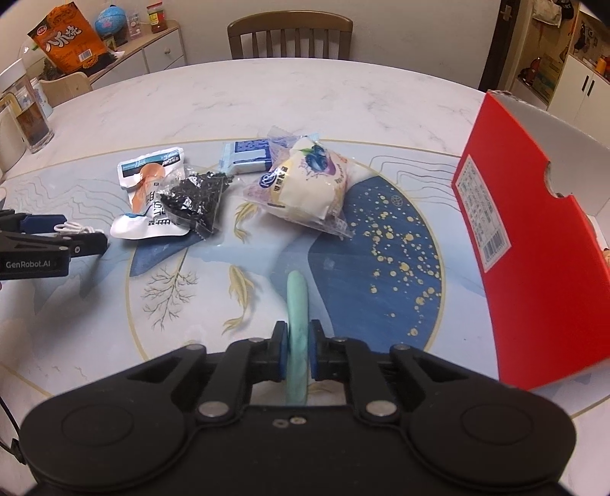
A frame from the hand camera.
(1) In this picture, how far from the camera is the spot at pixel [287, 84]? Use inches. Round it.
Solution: The depth is 14 in.
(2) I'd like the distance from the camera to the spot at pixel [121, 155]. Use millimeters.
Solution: It's roughly 280 mm from the lens.
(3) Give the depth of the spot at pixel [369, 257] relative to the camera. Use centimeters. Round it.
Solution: About 20 cm from the camera.
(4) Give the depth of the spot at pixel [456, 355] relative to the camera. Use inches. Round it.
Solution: It's 6 in away.
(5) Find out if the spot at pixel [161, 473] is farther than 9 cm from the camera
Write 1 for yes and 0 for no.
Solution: 0
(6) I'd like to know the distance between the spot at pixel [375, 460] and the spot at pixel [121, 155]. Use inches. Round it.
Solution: That's roughly 15 in.
